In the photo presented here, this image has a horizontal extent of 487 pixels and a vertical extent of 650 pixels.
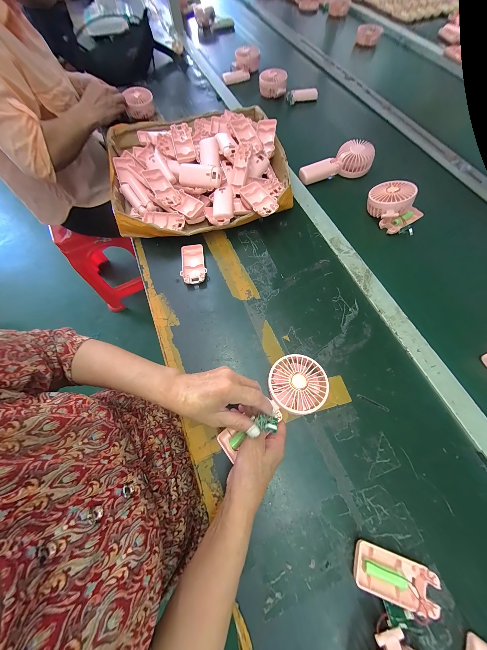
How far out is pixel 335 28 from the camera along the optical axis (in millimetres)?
1128

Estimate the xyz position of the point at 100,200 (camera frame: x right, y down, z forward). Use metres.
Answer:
(-0.517, -0.449, 0.777)

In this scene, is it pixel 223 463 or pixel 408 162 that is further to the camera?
pixel 408 162

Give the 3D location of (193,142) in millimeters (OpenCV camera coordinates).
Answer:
(-124, -452, 532)

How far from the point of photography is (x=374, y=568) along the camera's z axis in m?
0.266

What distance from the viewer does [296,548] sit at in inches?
11.08

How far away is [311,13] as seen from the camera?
1.108m

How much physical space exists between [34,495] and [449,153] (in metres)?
1.001

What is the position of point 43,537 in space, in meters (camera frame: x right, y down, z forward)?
(-0.151, 0.160, 0.162)

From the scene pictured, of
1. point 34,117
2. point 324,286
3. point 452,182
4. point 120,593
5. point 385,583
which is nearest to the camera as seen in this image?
point 120,593

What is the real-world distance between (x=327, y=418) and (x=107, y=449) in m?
0.301

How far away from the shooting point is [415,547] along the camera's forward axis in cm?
28.1

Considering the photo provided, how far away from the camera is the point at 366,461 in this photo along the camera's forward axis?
31.8 cm

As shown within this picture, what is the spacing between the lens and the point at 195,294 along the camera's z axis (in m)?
0.440

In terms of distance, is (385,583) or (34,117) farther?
(34,117)

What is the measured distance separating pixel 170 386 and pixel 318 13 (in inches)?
73.27

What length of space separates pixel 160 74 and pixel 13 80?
0.648 metres

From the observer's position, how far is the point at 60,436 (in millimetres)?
202

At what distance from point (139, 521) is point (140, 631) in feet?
0.243

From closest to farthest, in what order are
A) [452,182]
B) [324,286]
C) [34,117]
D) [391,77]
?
[324,286] < [34,117] < [452,182] < [391,77]

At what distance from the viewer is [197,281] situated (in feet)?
1.446

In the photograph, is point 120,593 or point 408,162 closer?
point 120,593

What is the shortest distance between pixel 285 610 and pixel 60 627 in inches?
10.12
